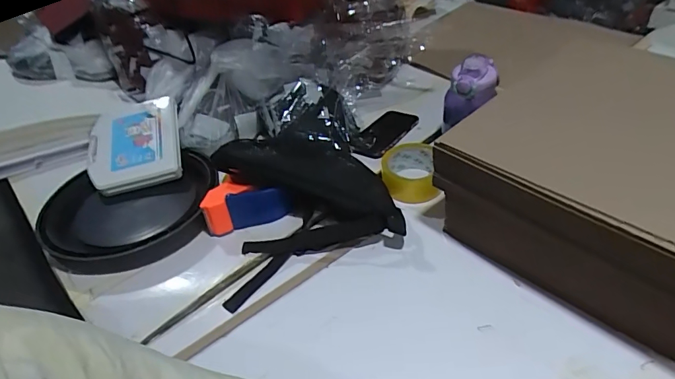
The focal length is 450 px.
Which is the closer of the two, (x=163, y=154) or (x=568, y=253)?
(x=568, y=253)

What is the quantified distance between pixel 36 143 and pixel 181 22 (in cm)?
39.7

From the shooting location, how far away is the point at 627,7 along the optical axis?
214.0 cm

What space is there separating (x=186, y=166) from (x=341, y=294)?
0.39 m

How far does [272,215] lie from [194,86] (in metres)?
0.36

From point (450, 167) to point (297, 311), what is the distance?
279 millimetres

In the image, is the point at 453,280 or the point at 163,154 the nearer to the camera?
the point at 453,280

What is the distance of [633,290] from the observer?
48.5 cm

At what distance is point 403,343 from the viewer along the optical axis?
560mm

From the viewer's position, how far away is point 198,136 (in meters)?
0.85

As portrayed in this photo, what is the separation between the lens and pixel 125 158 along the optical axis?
0.78 metres

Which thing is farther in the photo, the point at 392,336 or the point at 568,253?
the point at 392,336

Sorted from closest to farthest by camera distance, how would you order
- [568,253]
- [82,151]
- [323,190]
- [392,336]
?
[568,253]
[392,336]
[323,190]
[82,151]

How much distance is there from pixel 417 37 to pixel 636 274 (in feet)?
1.86

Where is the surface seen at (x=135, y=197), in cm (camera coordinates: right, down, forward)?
(-35.1, 1.3, 77.7)

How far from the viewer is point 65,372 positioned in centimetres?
19.0

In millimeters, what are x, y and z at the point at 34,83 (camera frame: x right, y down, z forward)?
(-703, -246, 1037)

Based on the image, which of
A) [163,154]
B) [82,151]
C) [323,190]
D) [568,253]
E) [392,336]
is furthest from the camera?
[82,151]

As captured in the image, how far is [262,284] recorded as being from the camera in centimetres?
64.1

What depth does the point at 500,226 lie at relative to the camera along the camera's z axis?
578mm

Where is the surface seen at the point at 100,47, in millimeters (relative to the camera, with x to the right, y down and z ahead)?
(-544, -325, 1027)

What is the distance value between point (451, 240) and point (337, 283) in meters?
0.18

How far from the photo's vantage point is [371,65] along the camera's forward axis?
931 mm
